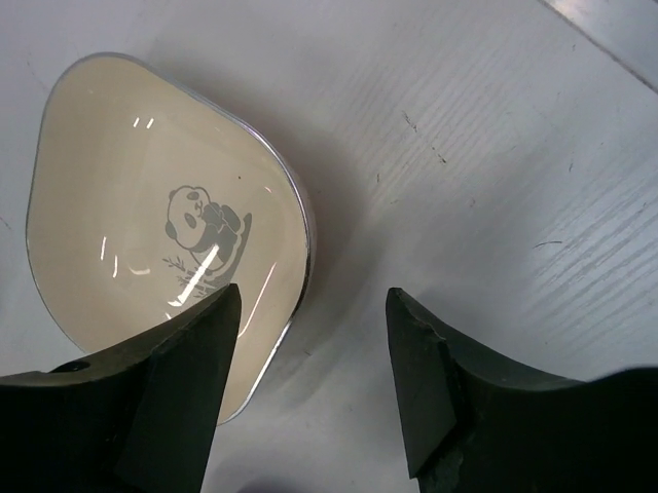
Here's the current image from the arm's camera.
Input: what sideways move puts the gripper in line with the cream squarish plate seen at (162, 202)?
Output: left 3.0in
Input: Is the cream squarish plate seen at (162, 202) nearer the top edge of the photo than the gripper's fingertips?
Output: yes
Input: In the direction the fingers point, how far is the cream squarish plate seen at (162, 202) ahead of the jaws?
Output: 2.5in
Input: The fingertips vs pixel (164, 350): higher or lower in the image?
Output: higher
